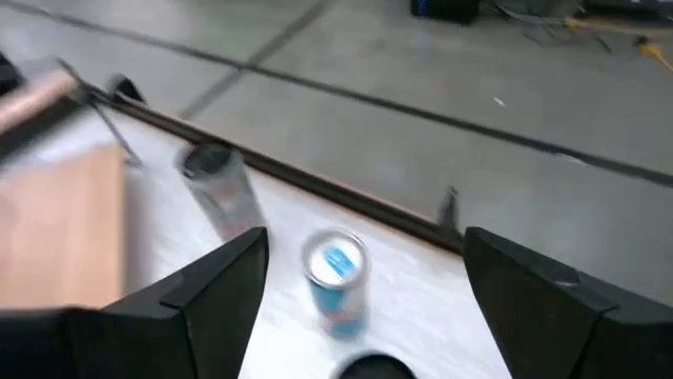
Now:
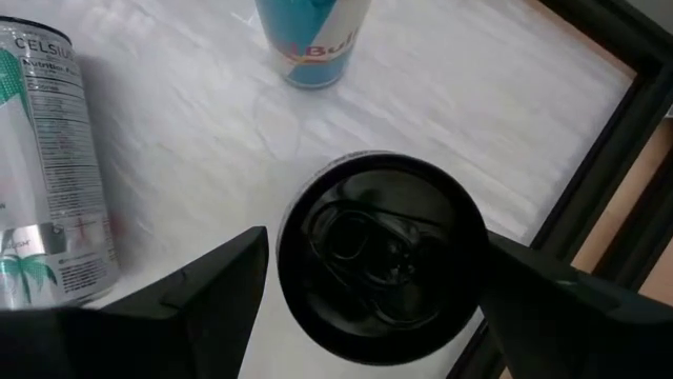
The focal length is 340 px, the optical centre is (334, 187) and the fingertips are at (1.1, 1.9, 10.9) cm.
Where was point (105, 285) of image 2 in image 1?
out of view
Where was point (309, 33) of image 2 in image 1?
[338, 305]
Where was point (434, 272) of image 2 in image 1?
out of view
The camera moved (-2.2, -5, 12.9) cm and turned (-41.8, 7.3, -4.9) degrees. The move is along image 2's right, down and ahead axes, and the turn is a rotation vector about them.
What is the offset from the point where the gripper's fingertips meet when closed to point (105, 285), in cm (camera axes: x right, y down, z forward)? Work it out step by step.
In image 1: out of view, so can't triangulate
Estimated depth ~ 19.7 cm
Right of the camera ~ -13.4 cm
Down from the camera ~ 5.8 cm
From the fingertips = (right, down, depth) - fingertips = (-13.4, 5.8, 19.7) - (1.1, 1.9, 10.9) = (-14.5, 3.9, 8.8) cm
Between the fingers? no
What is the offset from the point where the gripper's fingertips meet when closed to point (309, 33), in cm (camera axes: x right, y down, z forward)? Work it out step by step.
In image 1: (338, 305)
Lens distortion: small
With the camera's turn undone = (338, 305) rotated by (41.8, -7.3, 4.9) degrees = (293, 43)
Shift in x = 293 - 309 = -16 px
Pixels from centre = 293 - 334 = -41 px
Depth = (focal length * move right - pixels from centre * move ahead) / shift = (340 * (-2.2) - (-41) * 12.9) / (-16) = (-748 - (-528.9)) / (-16) = -219.1 / (-16) = 13.7 cm
Right of the camera = (x - centre x) * depth / focal length = (309 - 334) * 13.7 / 340 = -1.0 cm
Down from the camera = (y - centre y) * depth / focal length = (33 - 187) * 13.7 / 340 = -6.2 cm
From the fingertips = (right, down, depth) - fingertips = (-1.0, -6.2, 13.7) - (1.1, 1.9, 10.9) = (-2.1, -8.1, 2.8) cm
Between the fingers? no
